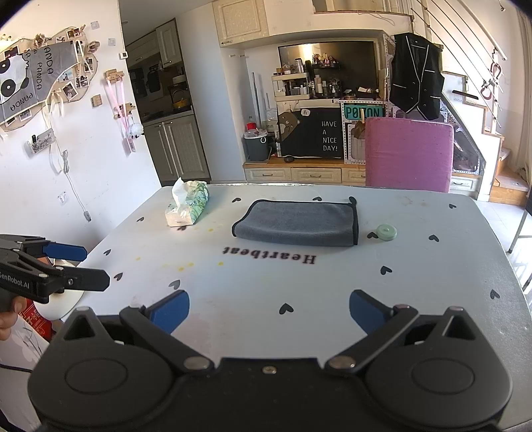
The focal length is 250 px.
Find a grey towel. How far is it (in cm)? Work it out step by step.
Location: (285, 222)
Endpoints: (234, 224), (357, 222)
Size in pixels = sqrt((357 - 234)^2 + (224 - 222)^2) = 123 px
Physical size: about 30.2 cm
Distance = focal length * physical size / size in pixels = 250 * 30.2 / 123 = 61.4 cm
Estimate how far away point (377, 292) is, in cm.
42.0
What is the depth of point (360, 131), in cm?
191.2
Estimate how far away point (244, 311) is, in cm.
43.5
